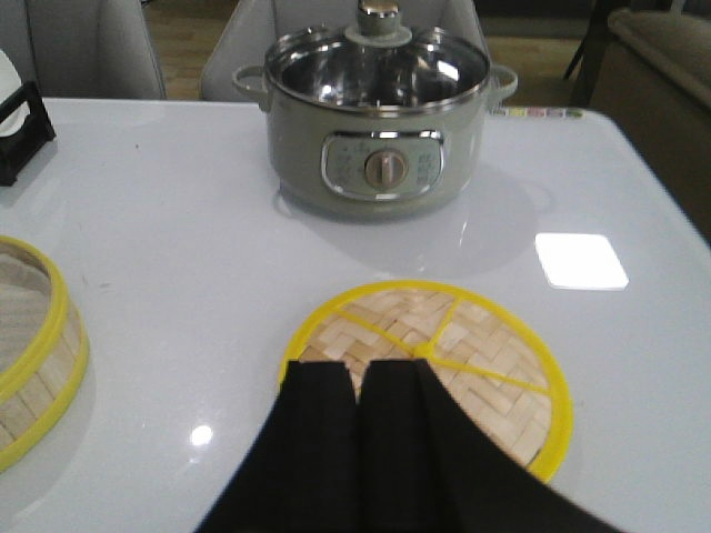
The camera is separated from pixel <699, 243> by 23.1 inches.
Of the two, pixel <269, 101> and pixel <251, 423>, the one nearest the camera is pixel <251, 423>.
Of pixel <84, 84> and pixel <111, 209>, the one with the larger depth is pixel <84, 84>.
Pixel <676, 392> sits 17.5 inches from the camera.
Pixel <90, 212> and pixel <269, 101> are 9.2 inches apart.
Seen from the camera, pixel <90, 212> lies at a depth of 23.7 inches.
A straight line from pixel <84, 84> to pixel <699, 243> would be 35.7 inches long.
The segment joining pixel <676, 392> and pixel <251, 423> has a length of 13.3 inches.
